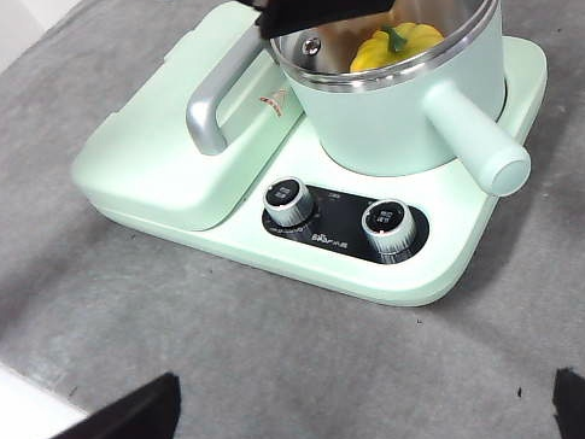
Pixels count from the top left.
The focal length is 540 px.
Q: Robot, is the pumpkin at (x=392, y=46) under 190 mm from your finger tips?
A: No.
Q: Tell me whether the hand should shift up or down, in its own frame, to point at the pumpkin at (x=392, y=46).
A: Up.
